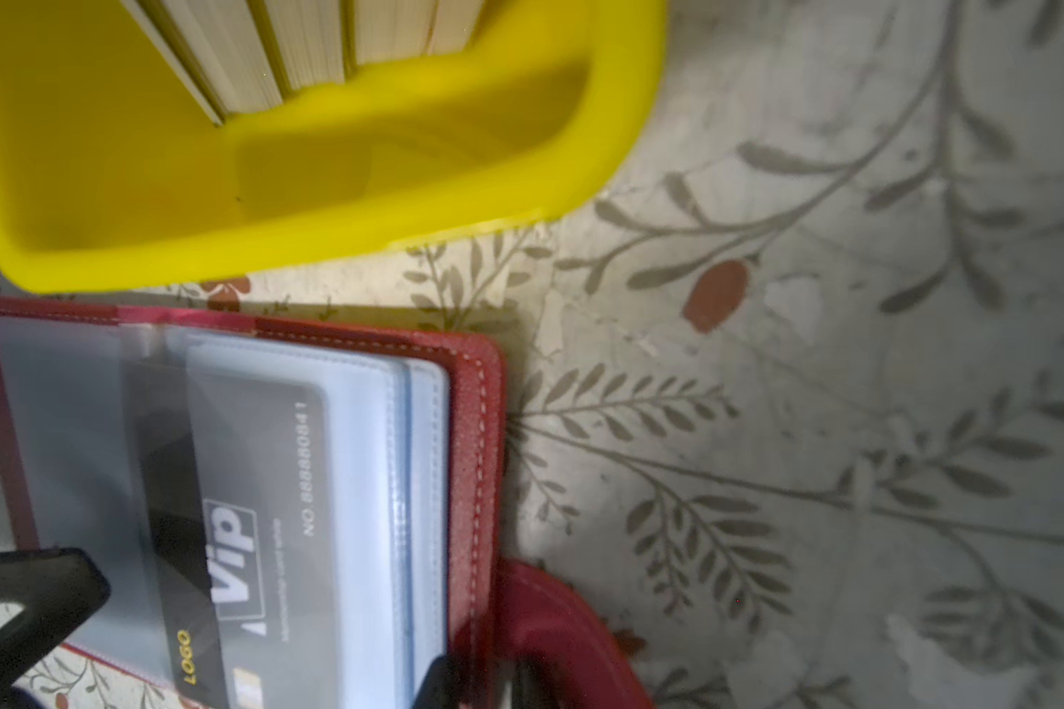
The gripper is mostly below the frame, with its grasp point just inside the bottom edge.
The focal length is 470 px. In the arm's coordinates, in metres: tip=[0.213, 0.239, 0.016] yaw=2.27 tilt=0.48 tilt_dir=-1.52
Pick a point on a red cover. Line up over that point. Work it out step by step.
Red cover: pixel (476, 452)
Where the gripper would land: (483, 679)
Gap right in the image ≈ 0.000 m
Gap up in the image ≈ 0.045 m
Image right, in the arm's axes = (cos(yaw), sin(yaw)) = (cos(2.27), sin(2.27)) = (-0.644, 0.765)
Image up, in the arm's axes = (-sin(yaw), cos(yaw)) = (-0.765, -0.644)
Move = gap right × image right + gap up × image up = 0.000 × (-0.644, 0.765) + 0.045 × (-0.765, -0.644) = (-0.034, -0.029) m
Goal = tip + move = (0.213, 0.239) + (-0.034, -0.029) = (0.179, 0.210) m
Distance to move = √((-0.034)² + (-0.029)²) = 0.045 m
Already lined up (within 0.02 m)? 0.045 ≥ 0.02, so no
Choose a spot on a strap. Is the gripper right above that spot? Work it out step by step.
Strap: pixel (587, 658)
Where the gripper would land: (483, 679)
Gap right in the image ≈ 0.020 m
Gap up in the image ≈ 0.012 m
Image right, in the arm's axes = (cos(yaw), sin(yaw)) = (cos(2.27), sin(2.27)) = (-0.644, 0.765)
Image up, in the arm's axes = (-sin(yaw), cos(yaw)) = (-0.765, -0.644)
Move = gap right × image right + gap up × image up = 0.020 × (-0.644, 0.765) + 0.012 × (-0.765, -0.644) = (-0.022, 0.008) m
Goal = tip + move = (0.213, 0.239) + (-0.022, 0.008) = (0.191, 0.247) m
Distance to move = √((-0.022)² + 0.008²) = 0.023 m
Lined up (within 0.02 m)? 0.023 ≥ 0.02, so no
